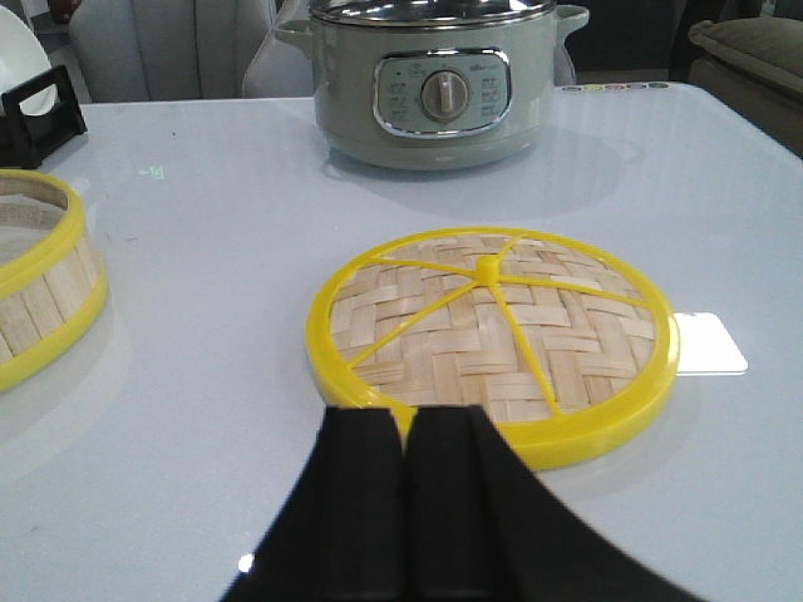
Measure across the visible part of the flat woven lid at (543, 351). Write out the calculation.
Actual size ≈ 21.6 cm
Endpoints: (321, 290), (671, 387)
Size in the image = sqrt((671 - 321)^2 + (387 - 290)^2) = 363 px
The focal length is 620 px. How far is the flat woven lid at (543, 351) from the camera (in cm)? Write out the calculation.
Distance from the camera = focal length * actual size / size in the image = 620 * 21.6 / 363 = 36.9 cm
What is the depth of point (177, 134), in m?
0.753
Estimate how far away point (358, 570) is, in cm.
7.3
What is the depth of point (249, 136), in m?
0.738
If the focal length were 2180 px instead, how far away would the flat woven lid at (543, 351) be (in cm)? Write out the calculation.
Distance from the camera = focal length * actual size / size in the image = 2180 * 21.6 / 363 = 129.7 cm
